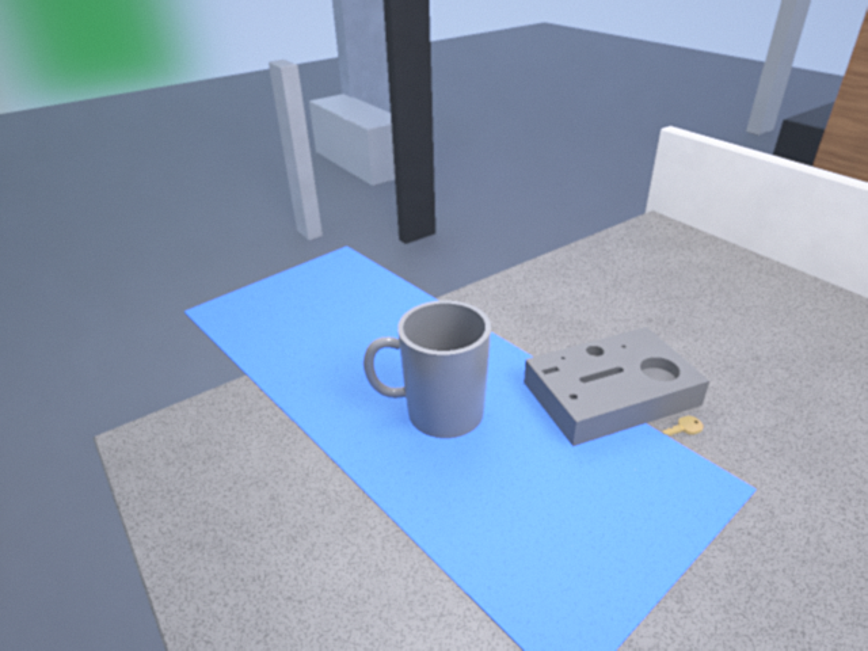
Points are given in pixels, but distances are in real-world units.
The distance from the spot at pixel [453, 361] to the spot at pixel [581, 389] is 13.3 centimeters.
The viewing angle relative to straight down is 55 deg.
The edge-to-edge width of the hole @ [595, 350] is 1.7 centimeters.
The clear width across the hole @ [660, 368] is 3.6 centimeters.
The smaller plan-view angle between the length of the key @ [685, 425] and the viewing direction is 72 deg.
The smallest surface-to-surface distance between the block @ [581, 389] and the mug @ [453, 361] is 4.8 centimeters.
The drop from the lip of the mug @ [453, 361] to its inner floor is 9.3 centimeters.
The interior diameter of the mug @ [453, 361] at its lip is 7.0 centimeters.
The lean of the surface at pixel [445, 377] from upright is 2 deg.
